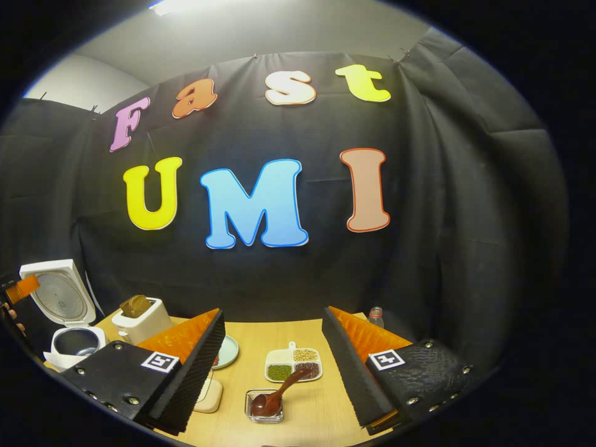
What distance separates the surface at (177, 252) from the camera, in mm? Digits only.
592
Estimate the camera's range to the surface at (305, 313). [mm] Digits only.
624
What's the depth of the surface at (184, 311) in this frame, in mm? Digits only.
606
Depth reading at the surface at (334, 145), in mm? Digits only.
590
